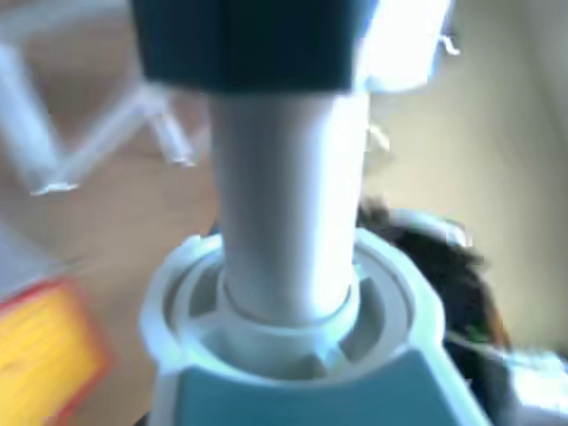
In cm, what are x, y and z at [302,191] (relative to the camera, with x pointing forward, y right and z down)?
(6.1, 0.3, -0.3)

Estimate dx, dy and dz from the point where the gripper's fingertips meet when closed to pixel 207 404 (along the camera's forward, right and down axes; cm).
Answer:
(-3.3, -0.9, -0.4)

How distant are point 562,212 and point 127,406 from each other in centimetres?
281.7

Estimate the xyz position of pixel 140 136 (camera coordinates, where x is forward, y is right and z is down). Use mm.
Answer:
(563, -215, -114)

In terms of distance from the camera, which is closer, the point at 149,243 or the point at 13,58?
the point at 13,58

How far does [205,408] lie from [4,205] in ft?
1.167

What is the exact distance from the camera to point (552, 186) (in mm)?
2440

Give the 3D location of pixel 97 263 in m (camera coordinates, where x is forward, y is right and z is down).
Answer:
(0.407, -0.203, 0.055)

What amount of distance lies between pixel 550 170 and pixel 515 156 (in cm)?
22.7

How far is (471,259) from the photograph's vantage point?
246mm

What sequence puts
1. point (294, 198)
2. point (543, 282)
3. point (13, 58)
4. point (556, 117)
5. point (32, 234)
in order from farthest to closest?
1. point (543, 282)
2. point (556, 117)
3. point (13, 58)
4. point (32, 234)
5. point (294, 198)

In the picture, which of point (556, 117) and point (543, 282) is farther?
point (543, 282)

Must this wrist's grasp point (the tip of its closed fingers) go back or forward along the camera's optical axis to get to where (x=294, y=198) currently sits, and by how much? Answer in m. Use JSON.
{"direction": "back", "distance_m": 0.034}

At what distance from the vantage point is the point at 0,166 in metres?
0.334

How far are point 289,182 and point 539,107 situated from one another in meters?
2.852

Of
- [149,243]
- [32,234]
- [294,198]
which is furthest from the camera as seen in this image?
[149,243]

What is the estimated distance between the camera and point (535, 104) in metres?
2.378

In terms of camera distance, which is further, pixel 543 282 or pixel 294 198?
pixel 543 282

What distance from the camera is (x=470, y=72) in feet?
7.852

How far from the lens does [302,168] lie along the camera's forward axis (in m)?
0.059

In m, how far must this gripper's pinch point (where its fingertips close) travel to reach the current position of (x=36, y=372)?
0.236

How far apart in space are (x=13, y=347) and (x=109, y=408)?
0.157 m

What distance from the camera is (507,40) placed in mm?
2352

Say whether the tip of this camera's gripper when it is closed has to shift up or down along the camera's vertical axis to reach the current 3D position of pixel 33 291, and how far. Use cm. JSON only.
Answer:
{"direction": "down", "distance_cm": 2.1}

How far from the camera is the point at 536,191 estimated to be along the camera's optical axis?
2458mm

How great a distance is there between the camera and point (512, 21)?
7.668 ft

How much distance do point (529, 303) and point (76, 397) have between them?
2.906 meters
